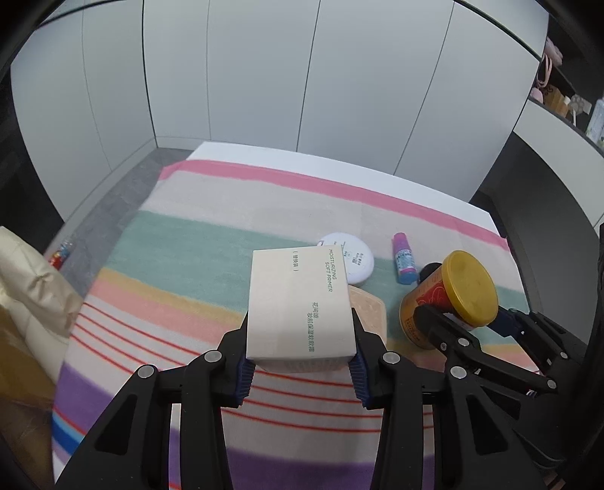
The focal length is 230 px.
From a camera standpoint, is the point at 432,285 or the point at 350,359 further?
the point at 432,285

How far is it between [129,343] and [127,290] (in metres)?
0.053

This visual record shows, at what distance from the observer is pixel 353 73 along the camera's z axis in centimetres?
67.0

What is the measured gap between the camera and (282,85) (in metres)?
0.775

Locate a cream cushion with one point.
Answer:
(30, 287)

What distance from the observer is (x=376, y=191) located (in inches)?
11.84

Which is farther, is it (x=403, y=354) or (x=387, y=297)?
(x=387, y=297)

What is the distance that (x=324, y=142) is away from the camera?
37.63 inches

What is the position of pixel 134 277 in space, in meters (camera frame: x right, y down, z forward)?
(-0.157, 0.022, 0.179)

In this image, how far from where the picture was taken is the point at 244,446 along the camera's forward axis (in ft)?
0.385

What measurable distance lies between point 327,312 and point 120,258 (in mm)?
221

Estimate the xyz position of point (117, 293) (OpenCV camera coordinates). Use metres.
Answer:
(-0.172, 0.036, 0.166)

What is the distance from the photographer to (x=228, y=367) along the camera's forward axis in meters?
0.074

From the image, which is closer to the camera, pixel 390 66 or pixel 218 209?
pixel 218 209

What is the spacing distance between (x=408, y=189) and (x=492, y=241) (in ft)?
0.575

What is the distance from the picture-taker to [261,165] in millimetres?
302

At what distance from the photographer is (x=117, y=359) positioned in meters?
0.133

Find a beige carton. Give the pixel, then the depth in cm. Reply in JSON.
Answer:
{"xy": [298, 305], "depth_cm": 9.2}

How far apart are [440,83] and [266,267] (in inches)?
38.89
